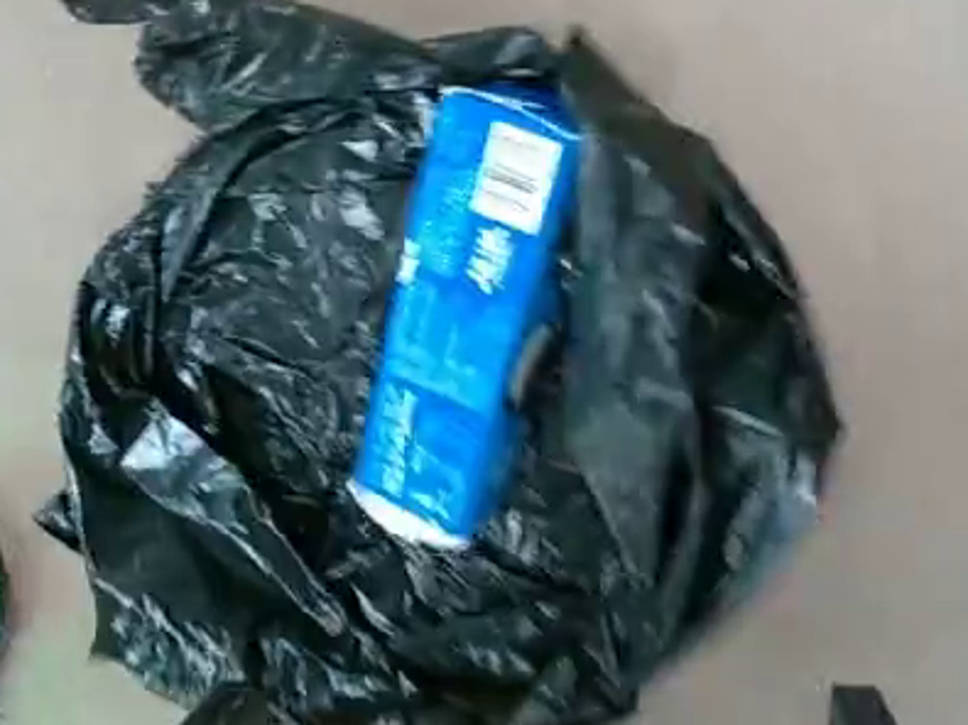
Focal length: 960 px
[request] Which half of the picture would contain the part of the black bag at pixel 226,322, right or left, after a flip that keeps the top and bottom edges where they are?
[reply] Right.
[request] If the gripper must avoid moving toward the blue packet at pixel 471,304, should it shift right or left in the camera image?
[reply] Right.
